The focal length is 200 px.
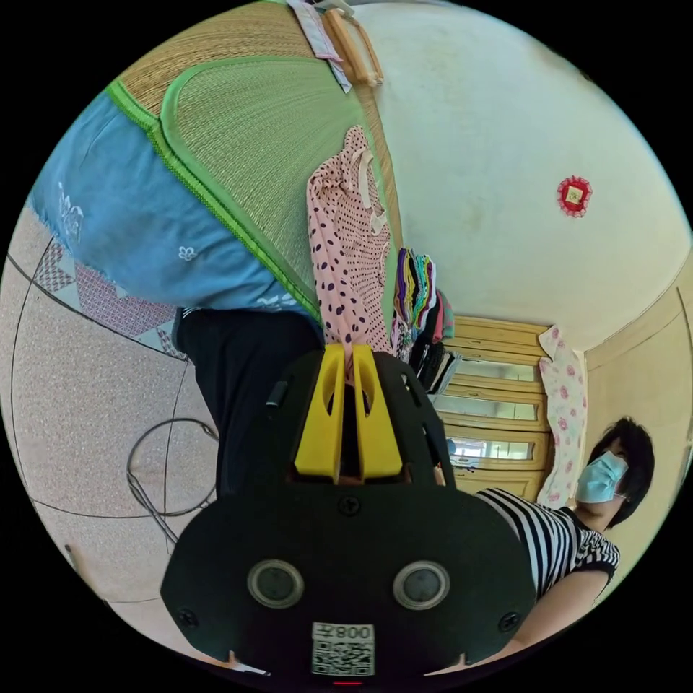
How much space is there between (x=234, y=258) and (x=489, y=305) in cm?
259.0

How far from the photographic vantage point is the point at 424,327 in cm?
198.2

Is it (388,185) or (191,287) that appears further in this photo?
(388,185)

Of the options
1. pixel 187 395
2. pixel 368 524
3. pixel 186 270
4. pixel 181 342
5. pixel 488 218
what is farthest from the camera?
pixel 488 218

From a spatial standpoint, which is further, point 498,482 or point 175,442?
point 498,482

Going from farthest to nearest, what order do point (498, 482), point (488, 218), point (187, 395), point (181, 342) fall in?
point (498, 482) > point (488, 218) > point (187, 395) > point (181, 342)

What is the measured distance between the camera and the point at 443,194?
1025 millimetres

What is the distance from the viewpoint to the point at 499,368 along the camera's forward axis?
200.4cm

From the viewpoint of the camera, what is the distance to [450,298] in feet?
7.078

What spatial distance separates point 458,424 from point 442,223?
6.557 ft

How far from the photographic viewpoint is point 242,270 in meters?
0.262

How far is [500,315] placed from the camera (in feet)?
6.914

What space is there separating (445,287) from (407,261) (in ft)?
2.882

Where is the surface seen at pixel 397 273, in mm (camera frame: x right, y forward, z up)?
(357, 1388, 558)

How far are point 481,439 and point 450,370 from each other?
94.0cm

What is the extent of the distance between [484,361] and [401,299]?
1509 millimetres

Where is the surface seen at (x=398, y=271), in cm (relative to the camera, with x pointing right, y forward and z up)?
(36.3, 138.8, 57.0)

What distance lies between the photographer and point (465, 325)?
7.442 feet

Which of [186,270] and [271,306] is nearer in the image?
[186,270]

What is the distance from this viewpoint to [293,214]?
306 millimetres

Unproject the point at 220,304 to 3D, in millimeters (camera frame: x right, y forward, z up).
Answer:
(-245, 340, 88)

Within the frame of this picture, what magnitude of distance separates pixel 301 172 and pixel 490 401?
8.394 ft

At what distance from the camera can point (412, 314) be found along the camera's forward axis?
4.889 feet
